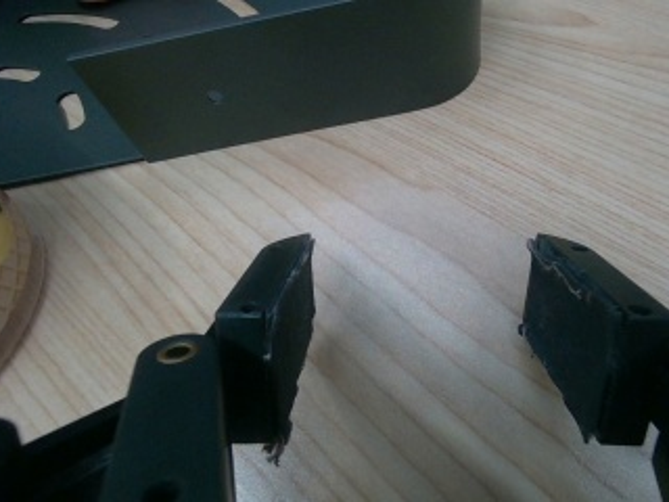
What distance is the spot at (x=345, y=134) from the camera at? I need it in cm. About 15 cm from the camera.
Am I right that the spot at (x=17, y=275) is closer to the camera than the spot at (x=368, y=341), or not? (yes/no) no
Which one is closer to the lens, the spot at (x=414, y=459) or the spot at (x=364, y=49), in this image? It looks like the spot at (x=414, y=459) is nearer.
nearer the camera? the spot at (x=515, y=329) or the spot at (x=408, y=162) The spot at (x=515, y=329) is the nearer one.
